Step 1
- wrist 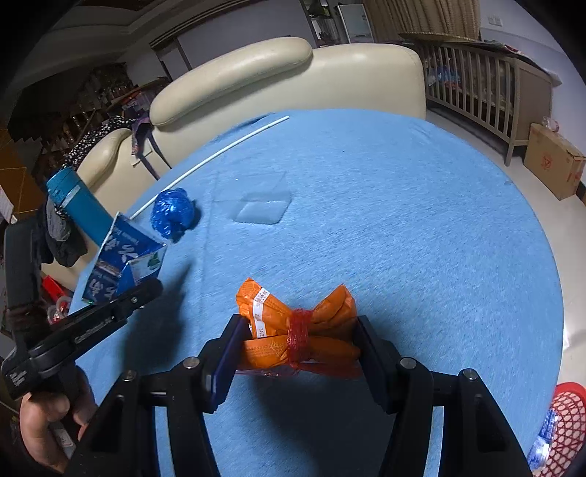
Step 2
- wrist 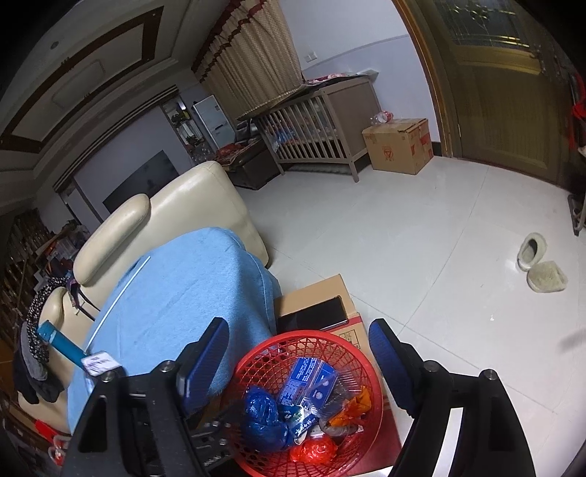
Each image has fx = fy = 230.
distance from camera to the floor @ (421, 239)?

Relative to the camera, the floor @ (421, 239) sits at a depth of 111 centimetres.

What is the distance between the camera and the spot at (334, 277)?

From where the picture was taken, the spot at (334, 277) is about 58 centimetres away.

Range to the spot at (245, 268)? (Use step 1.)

From where the picture was taken, the spot at (245, 268) is about 23 centimetres away.

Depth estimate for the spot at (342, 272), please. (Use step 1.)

The z-distance from the camera to the spot at (342, 272) is 20 centimetres.

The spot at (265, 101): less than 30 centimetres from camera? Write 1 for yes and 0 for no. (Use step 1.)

0

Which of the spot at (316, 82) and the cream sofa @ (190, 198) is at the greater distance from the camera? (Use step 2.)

Of the spot at (316, 82) and the cream sofa @ (190, 198), the more remote from the camera is the spot at (316, 82).

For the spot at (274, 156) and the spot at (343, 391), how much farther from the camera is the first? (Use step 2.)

From the viewpoint, the spot at (274, 156) is farther than the spot at (343, 391) by approximately 230 centimetres.

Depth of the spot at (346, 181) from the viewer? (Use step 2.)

Along the camera's viewing axis, the spot at (346, 181) is 194 centimetres out.

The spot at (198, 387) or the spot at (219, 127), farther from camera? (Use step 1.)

Comparing how far the spot at (198, 387) and the spot at (219, 127) are from the camera, the farther is the spot at (219, 127).

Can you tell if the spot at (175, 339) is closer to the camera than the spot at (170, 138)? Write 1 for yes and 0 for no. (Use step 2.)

1

